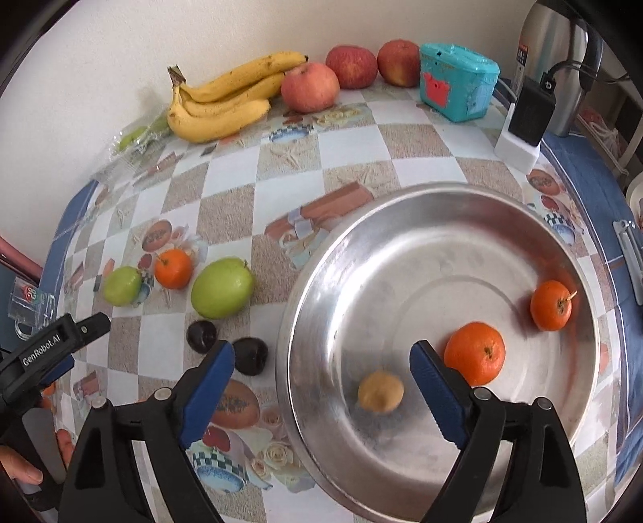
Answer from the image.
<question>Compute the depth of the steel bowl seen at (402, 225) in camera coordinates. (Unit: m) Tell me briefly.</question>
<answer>Approximately 0.165 m.</answer>
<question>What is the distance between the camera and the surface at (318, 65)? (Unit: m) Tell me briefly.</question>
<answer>0.214 m or so.</answer>
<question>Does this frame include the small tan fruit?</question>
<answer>yes</answer>
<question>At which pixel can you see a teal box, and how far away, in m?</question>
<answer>(458, 88), 0.174 m</answer>
